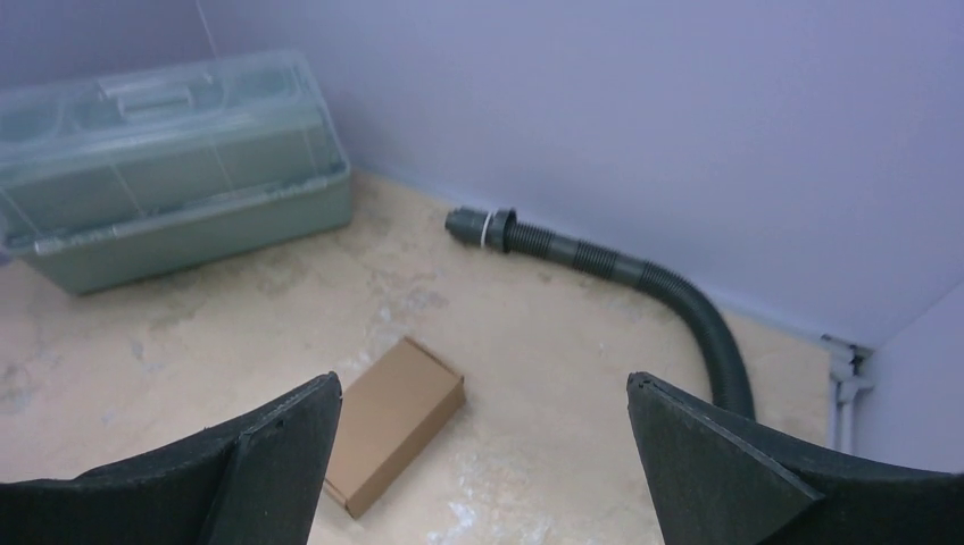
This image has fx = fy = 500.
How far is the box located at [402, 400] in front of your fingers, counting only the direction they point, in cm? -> 19.5
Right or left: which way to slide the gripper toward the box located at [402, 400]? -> left
